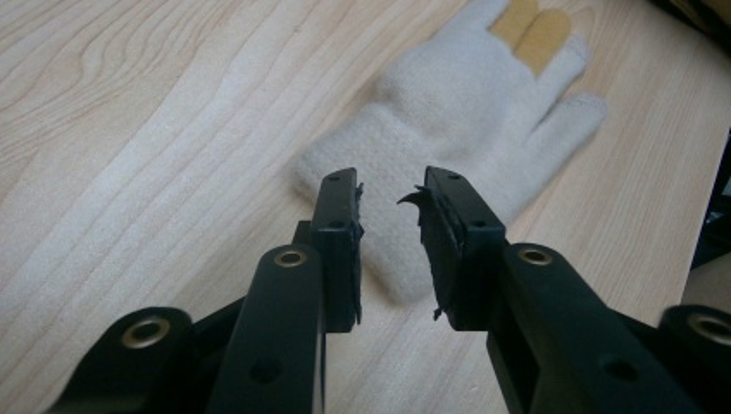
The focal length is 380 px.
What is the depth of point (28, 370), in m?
0.116
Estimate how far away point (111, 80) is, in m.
0.155
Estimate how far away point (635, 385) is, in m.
0.047
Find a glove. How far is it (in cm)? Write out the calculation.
Pixel: (462, 114)
Edges: (395, 62), (523, 207)
Size in the image = √((523 - 395)² + (207 - 62)²) = 193 px
Real size ≈ 8.9 cm
Distance = focal length · real size / size in the image = 380 · 8.9 / 193 = 17.5 cm
